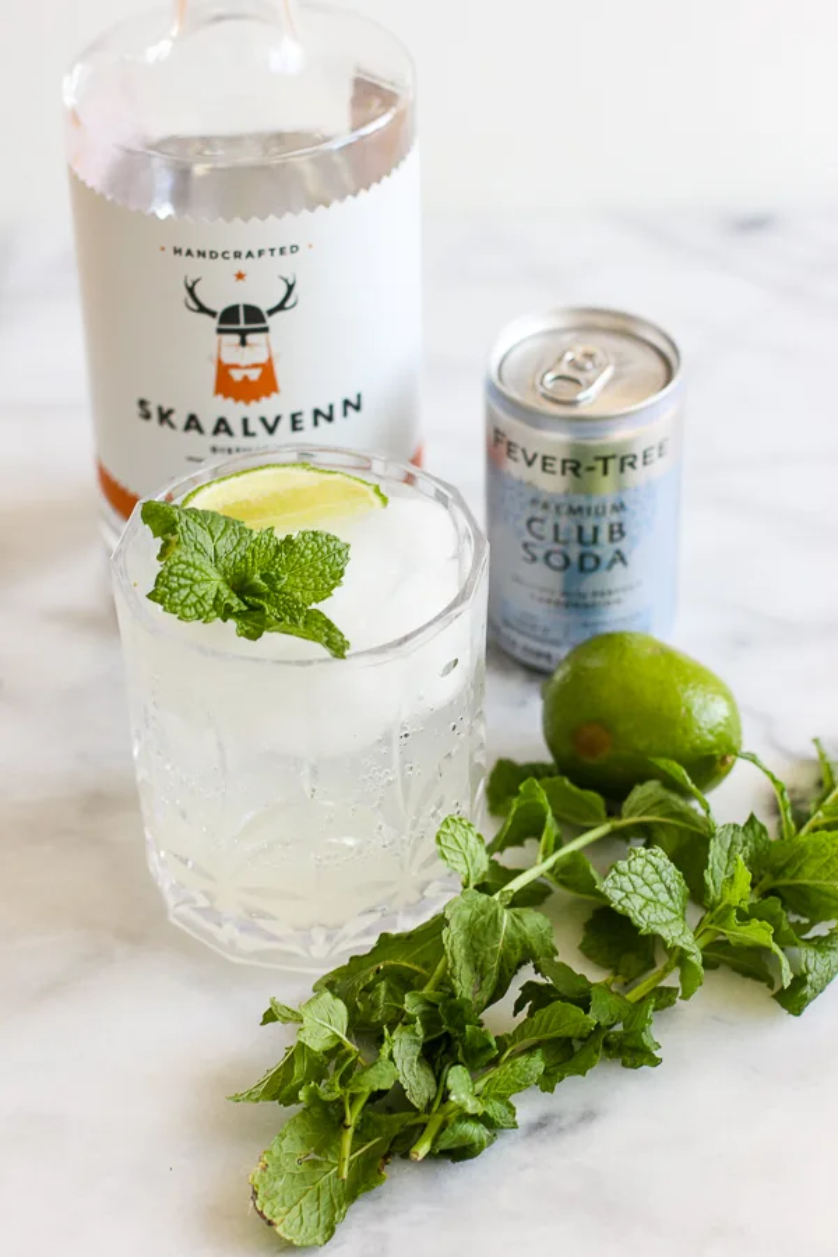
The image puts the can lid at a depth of 0.779 metres.
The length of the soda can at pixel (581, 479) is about 0.095 metres.
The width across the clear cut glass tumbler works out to 0.083 metres.
